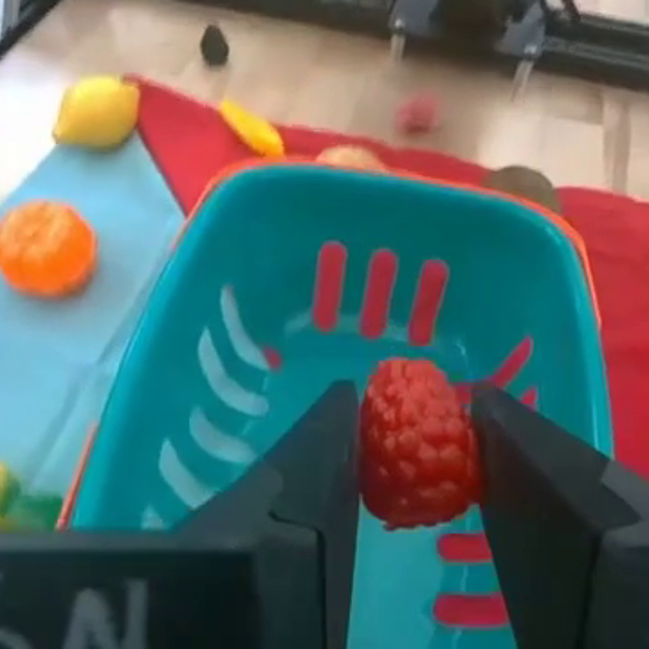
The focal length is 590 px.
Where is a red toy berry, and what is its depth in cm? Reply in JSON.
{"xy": [415, 429], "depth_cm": 10.1}
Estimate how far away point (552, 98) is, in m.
0.475
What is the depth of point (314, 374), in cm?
31.1
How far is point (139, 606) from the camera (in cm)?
3.5
